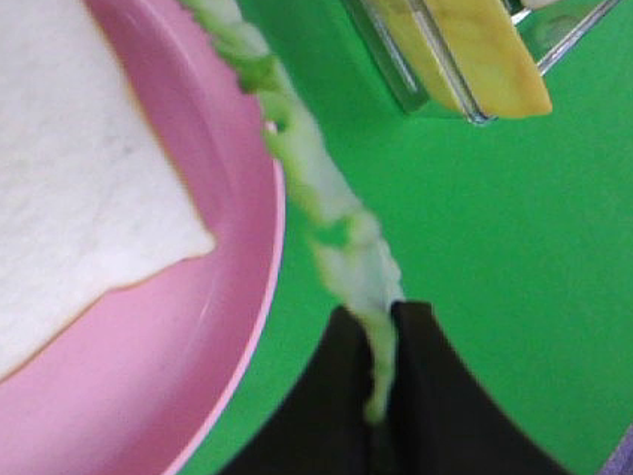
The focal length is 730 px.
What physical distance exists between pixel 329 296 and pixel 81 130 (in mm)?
124

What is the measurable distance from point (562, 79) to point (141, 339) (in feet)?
0.83

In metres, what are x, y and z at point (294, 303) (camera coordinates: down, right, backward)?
(0.026, -0.008, -0.297)

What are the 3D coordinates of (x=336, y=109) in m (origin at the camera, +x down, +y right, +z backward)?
(-0.053, 0.008, -0.304)

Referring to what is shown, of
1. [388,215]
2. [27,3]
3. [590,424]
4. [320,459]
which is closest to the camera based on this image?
[320,459]

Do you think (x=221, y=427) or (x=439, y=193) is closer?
(x=221, y=427)

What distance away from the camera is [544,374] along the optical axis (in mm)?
378

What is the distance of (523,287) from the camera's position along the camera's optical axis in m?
0.37

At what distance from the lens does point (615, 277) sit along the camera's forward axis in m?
0.41

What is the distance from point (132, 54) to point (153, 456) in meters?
0.13

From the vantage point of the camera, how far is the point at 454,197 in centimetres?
34.1

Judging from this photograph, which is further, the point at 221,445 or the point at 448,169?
the point at 448,169

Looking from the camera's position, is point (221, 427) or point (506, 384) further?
point (506, 384)

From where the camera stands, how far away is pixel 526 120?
1.193ft

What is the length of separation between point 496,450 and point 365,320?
3.6 centimetres

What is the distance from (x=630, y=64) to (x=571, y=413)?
19.7cm

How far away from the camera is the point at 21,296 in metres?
0.22

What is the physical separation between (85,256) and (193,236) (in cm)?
3.4

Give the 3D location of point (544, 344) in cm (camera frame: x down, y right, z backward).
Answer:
(5.5, 11.6, -37.7)

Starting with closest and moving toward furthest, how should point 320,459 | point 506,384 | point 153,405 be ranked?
point 320,459 → point 153,405 → point 506,384

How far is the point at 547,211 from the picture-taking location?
375mm

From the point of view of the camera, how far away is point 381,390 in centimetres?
11.0

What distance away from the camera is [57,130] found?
22.2 centimetres
